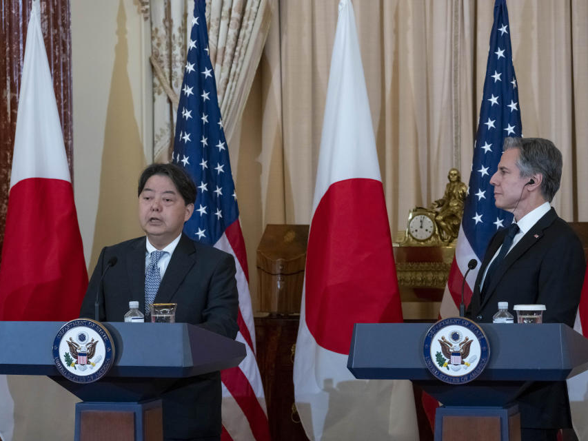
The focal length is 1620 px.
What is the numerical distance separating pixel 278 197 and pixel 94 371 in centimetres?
661

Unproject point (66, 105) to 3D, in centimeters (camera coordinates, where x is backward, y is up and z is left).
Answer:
(-884, 63, 125)

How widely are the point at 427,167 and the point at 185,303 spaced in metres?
5.45

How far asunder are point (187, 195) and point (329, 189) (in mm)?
2156

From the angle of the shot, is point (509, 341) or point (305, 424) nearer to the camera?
point (509, 341)

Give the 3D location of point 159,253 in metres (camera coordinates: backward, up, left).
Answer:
(-5.46, -0.11, 0.45)

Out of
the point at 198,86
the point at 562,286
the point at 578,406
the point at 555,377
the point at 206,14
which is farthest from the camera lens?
the point at 206,14

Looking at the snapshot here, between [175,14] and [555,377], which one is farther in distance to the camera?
[175,14]

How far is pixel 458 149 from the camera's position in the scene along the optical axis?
10317 mm

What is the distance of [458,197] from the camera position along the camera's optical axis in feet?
30.7

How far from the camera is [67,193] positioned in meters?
7.97

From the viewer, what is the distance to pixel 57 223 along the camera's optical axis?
25.6 ft

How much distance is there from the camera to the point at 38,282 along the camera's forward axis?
7585 mm

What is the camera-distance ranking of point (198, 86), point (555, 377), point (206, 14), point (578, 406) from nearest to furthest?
point (555, 377) < point (578, 406) < point (198, 86) < point (206, 14)

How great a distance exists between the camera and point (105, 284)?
17.7 feet

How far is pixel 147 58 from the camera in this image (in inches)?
411

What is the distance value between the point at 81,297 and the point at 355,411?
59.1 inches

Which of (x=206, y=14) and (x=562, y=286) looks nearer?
(x=562, y=286)

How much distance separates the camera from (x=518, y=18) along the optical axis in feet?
33.7

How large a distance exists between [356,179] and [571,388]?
1.53 metres

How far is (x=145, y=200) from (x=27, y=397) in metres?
2.42

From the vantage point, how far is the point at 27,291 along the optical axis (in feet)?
24.8

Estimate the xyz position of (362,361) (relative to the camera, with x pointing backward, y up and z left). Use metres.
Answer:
(-4.24, -0.37, -0.18)
